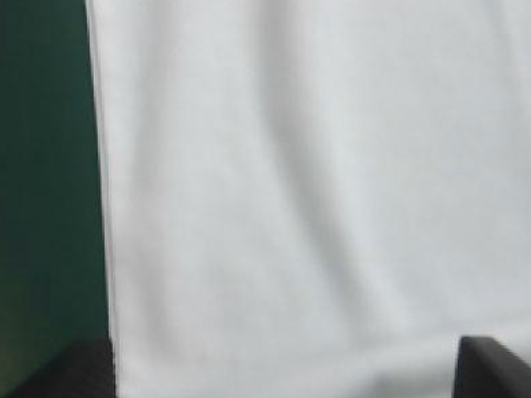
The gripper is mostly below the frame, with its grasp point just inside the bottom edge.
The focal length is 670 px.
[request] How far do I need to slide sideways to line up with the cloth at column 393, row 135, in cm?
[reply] Right by 3.7 centimetres.
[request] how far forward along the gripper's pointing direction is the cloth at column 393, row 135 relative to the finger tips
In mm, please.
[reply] Approximately 125 millimetres.
